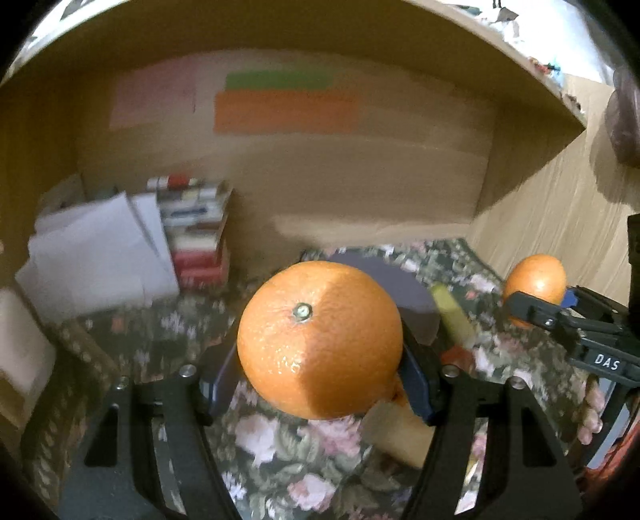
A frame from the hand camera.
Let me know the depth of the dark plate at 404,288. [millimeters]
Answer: The depth of the dark plate at 404,288 is 337 mm.
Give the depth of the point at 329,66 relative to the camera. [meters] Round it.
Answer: The distance between the lens and the point at 329,66 is 0.27 m.
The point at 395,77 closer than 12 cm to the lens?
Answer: no
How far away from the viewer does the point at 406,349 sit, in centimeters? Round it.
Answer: The distance from the camera to the point at 406,349 is 9 cm.
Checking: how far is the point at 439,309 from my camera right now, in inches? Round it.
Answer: The point at 439,309 sits 11 in from the camera.
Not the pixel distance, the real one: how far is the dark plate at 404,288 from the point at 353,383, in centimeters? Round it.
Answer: In the real scene, the dark plate at 404,288 and the point at 353,383 are separated by 29 cm, point to point.
